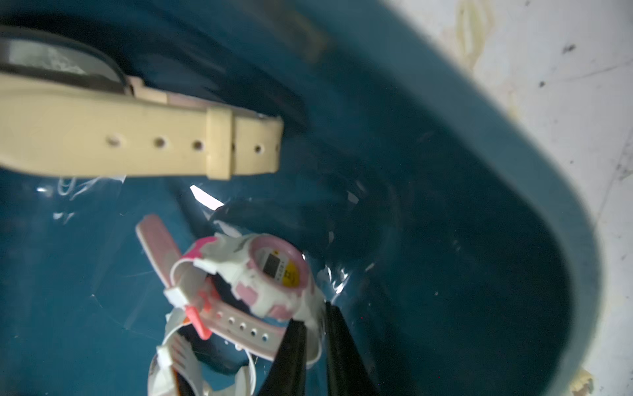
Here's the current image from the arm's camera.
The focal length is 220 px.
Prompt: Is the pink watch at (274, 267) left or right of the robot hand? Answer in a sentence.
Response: The side of the gripper that the pink watch at (274, 267) is on is the left.

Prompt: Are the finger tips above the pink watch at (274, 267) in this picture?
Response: No.

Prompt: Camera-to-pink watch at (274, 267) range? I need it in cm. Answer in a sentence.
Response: In camera coordinates, the pink watch at (274, 267) has a depth of 8.2 centimetres.

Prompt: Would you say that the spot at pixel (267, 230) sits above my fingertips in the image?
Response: Yes.

